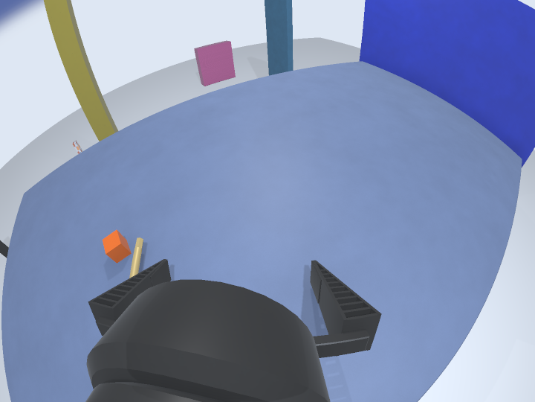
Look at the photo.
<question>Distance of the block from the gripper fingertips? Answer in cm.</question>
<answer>about 11.1 cm</answer>
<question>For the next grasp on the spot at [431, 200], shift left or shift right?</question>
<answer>right</answer>
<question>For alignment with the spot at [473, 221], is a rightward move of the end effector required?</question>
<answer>yes</answer>
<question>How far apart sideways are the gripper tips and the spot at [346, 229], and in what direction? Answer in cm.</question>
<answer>right: 9.0 cm</answer>
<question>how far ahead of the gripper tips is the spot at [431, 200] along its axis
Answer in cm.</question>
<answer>about 5.2 cm</answer>
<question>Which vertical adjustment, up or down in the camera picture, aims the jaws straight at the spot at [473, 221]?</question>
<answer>up</answer>
